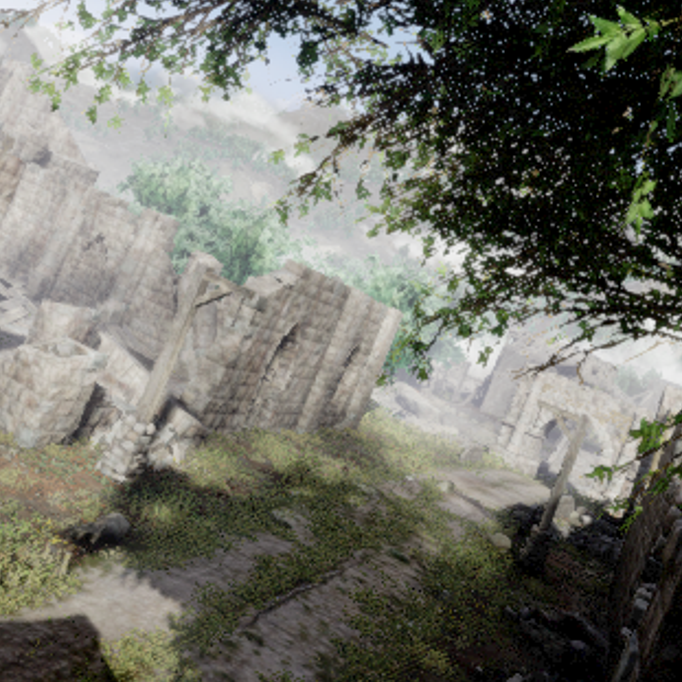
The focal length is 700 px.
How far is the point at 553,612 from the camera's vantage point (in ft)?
63.5

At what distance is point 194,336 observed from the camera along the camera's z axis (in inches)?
1163

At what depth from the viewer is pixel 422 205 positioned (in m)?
4.83

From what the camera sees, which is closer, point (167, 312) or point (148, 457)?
point (148, 457)

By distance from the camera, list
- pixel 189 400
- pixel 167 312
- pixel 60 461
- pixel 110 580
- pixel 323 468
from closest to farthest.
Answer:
pixel 110 580
pixel 60 461
pixel 189 400
pixel 323 468
pixel 167 312

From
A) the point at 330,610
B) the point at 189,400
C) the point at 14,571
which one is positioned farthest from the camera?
the point at 189,400

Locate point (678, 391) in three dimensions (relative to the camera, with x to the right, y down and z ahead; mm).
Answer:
(14283, 1870, 32320)

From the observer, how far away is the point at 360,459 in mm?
26958

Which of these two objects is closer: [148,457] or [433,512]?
[148,457]

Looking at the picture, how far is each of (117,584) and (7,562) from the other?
62.4 inches

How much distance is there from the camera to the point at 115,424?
17003 mm

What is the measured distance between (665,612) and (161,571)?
823cm

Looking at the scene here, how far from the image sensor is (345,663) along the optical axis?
11.6m

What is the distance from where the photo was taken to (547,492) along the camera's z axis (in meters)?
38.1

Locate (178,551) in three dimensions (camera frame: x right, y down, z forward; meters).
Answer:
(-2.83, 3.51, 12.39)

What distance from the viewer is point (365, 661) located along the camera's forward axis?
1181 cm

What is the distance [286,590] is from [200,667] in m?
4.17

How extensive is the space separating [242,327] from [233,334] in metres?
0.33

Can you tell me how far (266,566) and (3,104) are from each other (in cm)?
3995

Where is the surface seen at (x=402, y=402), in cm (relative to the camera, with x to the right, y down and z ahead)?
(572, 561, 7232)

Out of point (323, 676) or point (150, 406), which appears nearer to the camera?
point (323, 676)

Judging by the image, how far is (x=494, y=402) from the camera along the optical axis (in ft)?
271

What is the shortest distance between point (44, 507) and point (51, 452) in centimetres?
248
